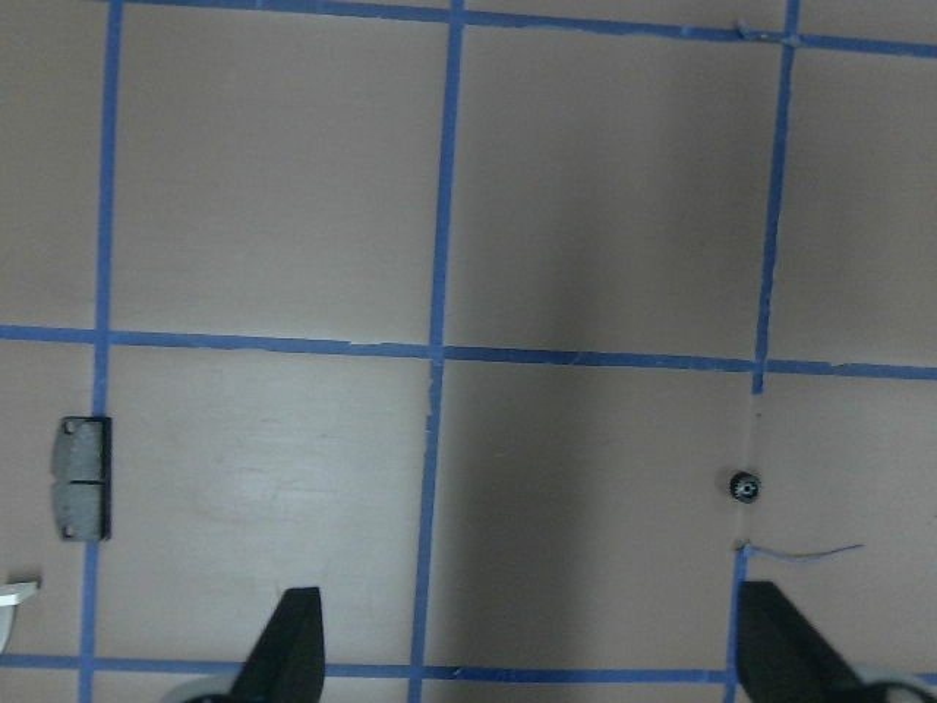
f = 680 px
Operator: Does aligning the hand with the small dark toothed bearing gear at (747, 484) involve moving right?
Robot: Yes.
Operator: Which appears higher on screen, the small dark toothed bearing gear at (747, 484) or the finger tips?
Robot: The small dark toothed bearing gear at (747, 484).
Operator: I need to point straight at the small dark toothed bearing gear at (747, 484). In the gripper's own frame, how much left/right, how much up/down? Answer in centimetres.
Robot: 19.0 to the right and 7.9 down
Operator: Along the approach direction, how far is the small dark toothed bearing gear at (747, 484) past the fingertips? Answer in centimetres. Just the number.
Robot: 34.2
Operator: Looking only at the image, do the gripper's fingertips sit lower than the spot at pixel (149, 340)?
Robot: Yes.
